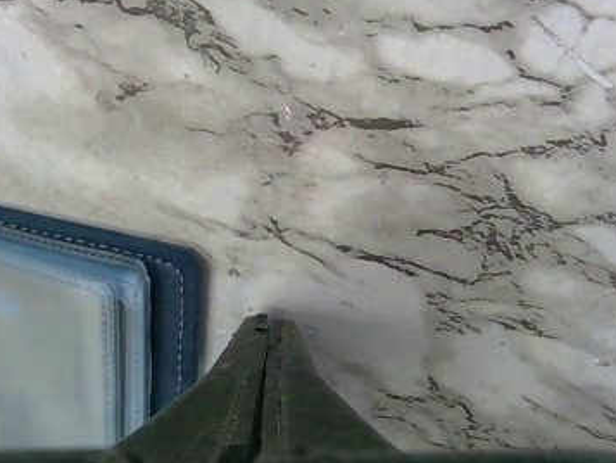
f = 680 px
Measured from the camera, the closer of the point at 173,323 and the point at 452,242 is the point at 452,242.
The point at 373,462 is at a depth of 33 millimeters.
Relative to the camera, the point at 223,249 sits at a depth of 148 millimeters.
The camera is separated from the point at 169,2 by 131 millimeters.
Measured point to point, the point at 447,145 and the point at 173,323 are 73 millimeters apart.
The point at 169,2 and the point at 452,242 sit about 72 millimeters from each other.
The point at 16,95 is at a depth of 147 millimeters.
